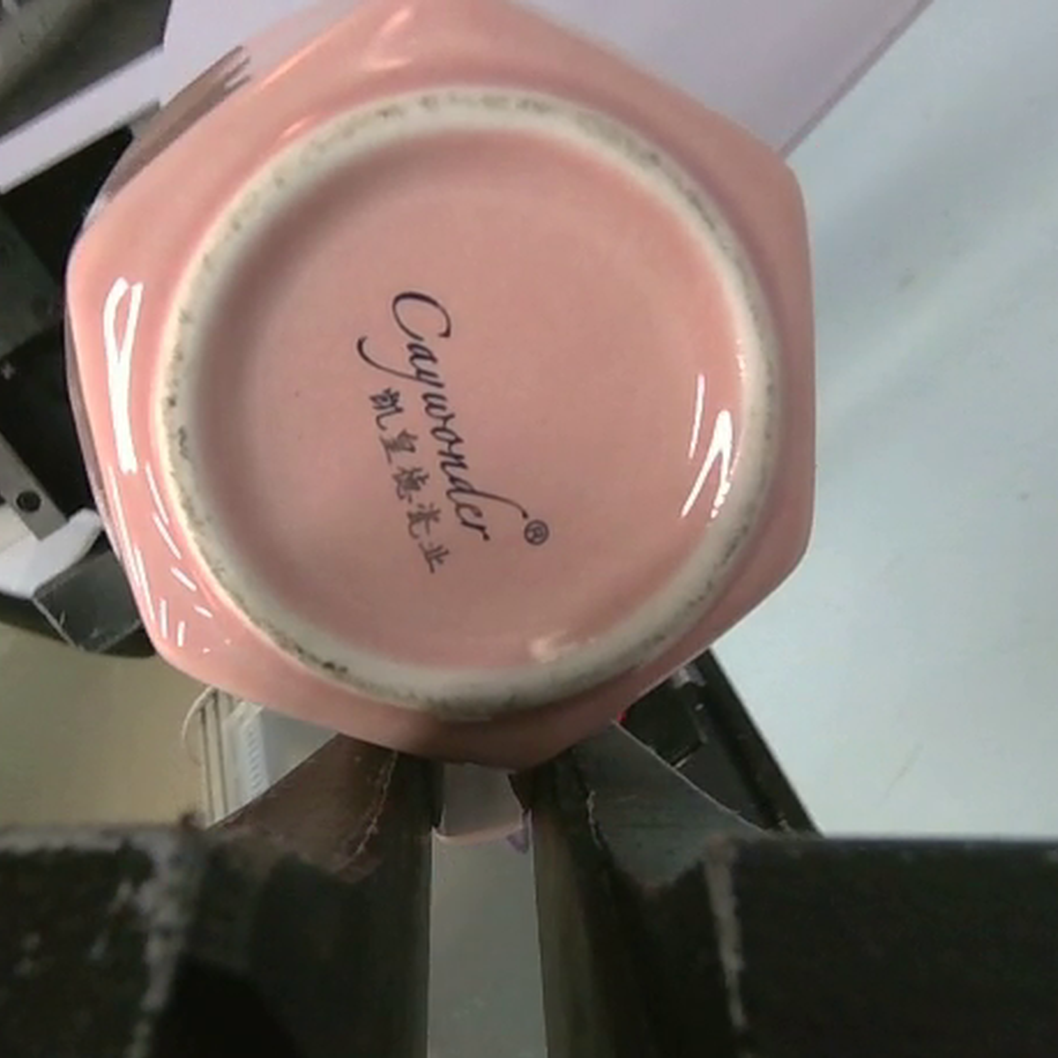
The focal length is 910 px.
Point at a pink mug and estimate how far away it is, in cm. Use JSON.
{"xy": [440, 301], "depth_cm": 7.6}
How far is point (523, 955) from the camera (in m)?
0.63
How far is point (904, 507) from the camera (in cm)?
52.3
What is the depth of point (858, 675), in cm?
51.1
